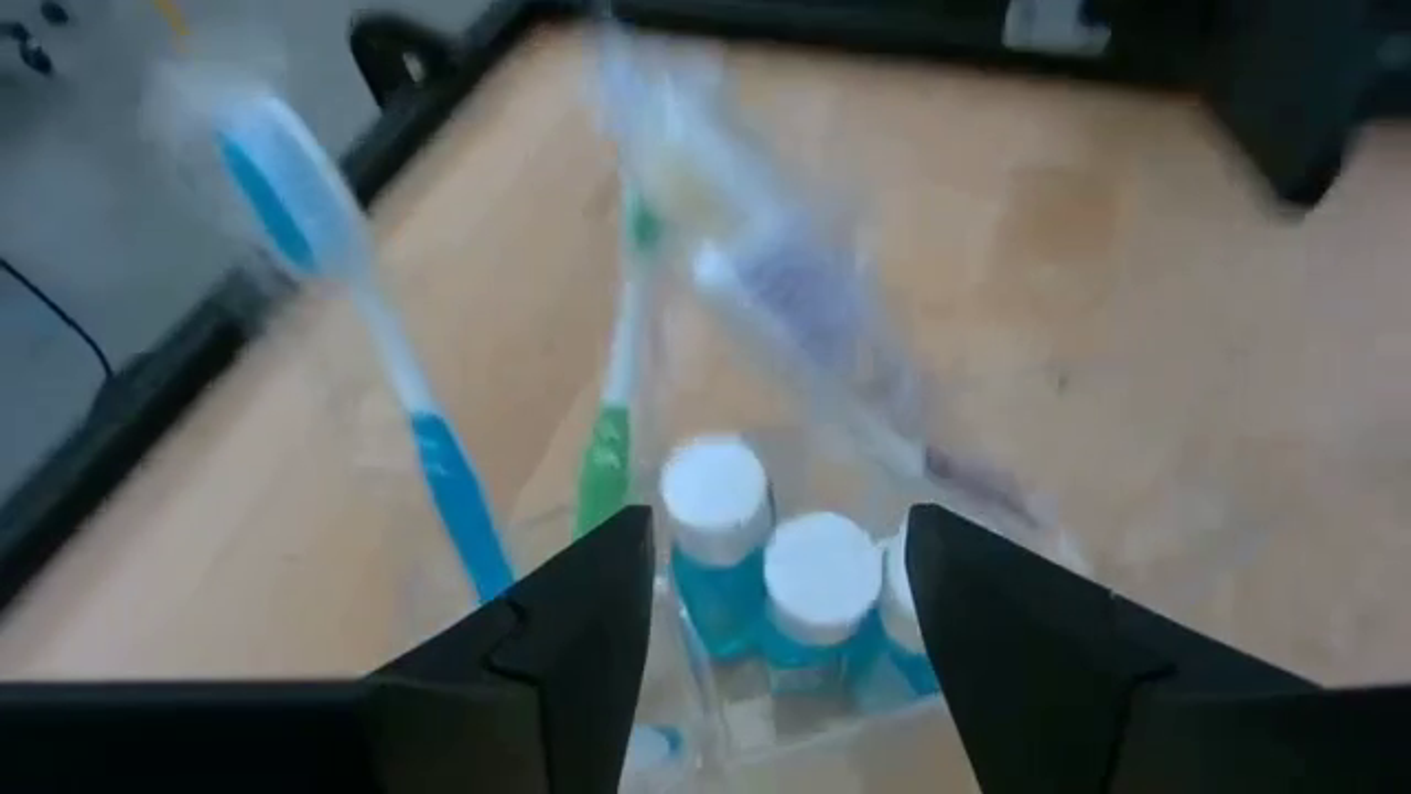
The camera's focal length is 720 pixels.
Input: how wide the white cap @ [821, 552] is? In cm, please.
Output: 2.3
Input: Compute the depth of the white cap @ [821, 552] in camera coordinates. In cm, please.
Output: 14.5
